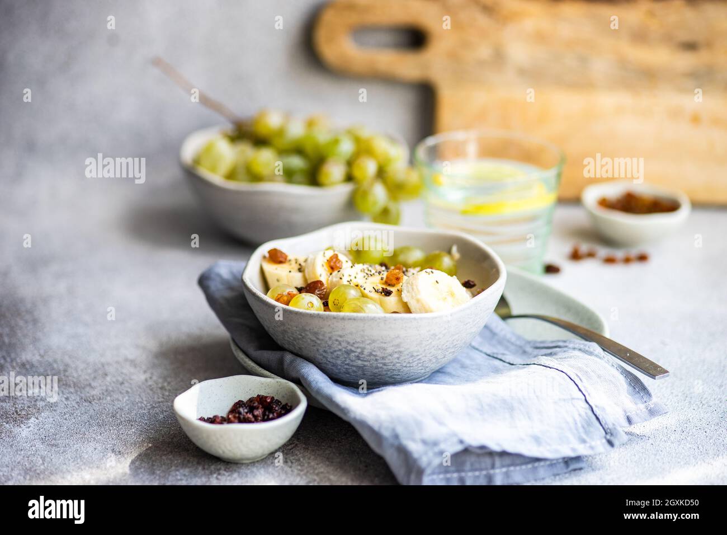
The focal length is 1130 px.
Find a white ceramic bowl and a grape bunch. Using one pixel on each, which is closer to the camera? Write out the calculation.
White ceramic bowl: pixel (388, 331), depth ~ 61.6 cm
Grape bunch: pixel (315, 159), depth ~ 86.6 cm
Depths: 61.6 < 86.6
Closer: white ceramic bowl
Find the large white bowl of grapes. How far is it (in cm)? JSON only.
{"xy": [295, 174], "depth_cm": 85.8}
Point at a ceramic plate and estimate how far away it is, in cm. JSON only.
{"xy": [520, 302], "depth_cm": 73.7}
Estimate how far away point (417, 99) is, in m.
0.989
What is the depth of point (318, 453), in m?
0.628
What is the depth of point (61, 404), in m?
0.674
